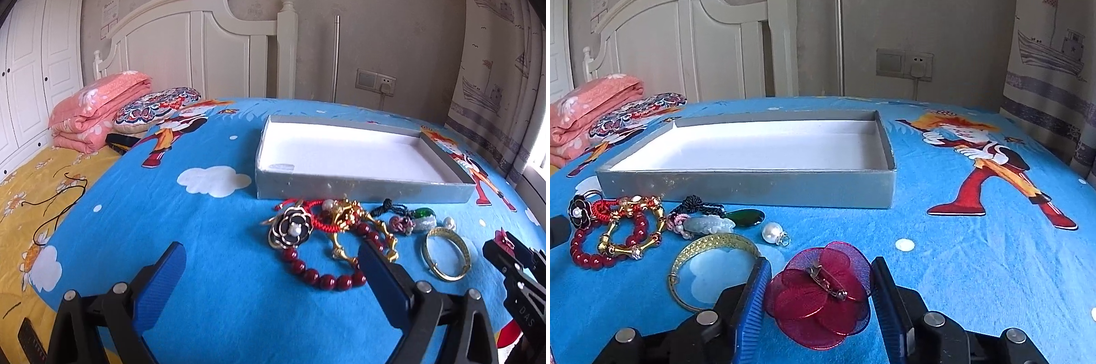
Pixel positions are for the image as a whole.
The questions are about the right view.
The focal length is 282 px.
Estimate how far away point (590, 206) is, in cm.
18.1
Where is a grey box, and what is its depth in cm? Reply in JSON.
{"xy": [745, 185], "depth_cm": 20.8}
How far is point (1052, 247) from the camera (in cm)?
15.4
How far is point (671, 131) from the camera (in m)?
0.358
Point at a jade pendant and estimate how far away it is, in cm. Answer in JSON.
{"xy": [708, 225], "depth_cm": 17.2}
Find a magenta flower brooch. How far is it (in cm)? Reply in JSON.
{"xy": [823, 301], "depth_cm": 9.5}
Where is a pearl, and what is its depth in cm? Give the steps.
Position in the image: (772, 234)
Opposite edges: (762, 229), (790, 239)
Apparent size = √((790 − 762)² + (239 − 229)²) = 30 px
True size ≈ 1.9 cm
Depth = focal length × true size / apparent size = 282 × 1.9 / 30 = 17.9 cm
